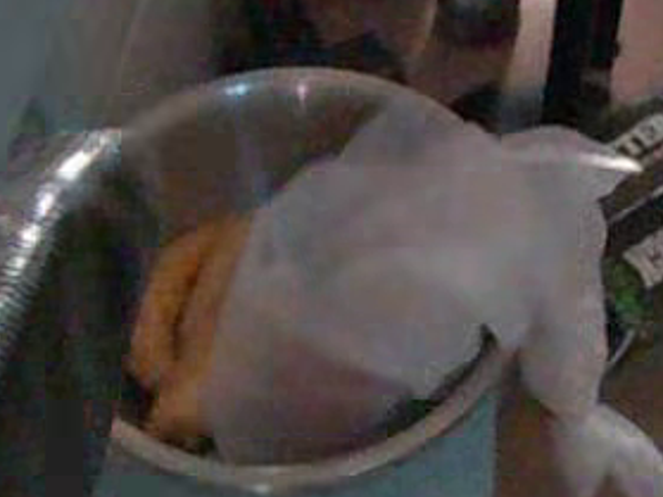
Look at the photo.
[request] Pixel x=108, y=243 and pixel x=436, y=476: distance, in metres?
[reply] 0.502 m
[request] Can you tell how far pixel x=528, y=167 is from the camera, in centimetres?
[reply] 49.0 cm
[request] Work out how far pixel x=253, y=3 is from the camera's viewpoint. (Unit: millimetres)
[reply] 1006 mm
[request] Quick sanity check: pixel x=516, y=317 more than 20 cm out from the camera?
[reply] yes
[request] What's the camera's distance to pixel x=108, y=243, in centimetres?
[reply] 8.8 cm
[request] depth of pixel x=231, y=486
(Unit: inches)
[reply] 20.1 in
